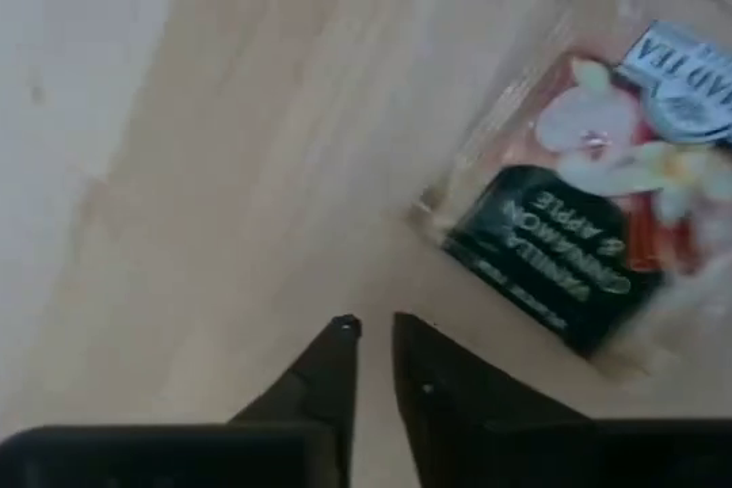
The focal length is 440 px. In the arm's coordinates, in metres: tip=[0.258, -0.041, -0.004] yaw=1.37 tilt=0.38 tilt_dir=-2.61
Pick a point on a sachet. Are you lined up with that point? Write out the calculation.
Sachet: pixel (597, 216)
Where the gripper would land: (379, 311)
Error right in the image ≈ 0.052 m
Error up in the image ≈ 0.027 m
Image right, in the arm's axes = (cos(yaw), sin(yaw)) = (cos(1.37), sin(1.37)) = (0.199, 0.980)
Image up, in the arm's axes = (-sin(yaw), cos(yaw)) = (-0.980, 0.199)
Move = error right × image right + error up × image up = 0.052 × (0.199, 0.980) + 0.027 × (-0.980, 0.199) = (-0.016, 0.056) m
Goal = tip + move = (0.258, -0.041) + (-0.016, 0.056) = (0.242, 0.015) m
Distance to move = √((-0.016)² + 0.056²) = 0.058 m
Lined up (within 0.02 m)? 0.058 ≥ 0.02, so no
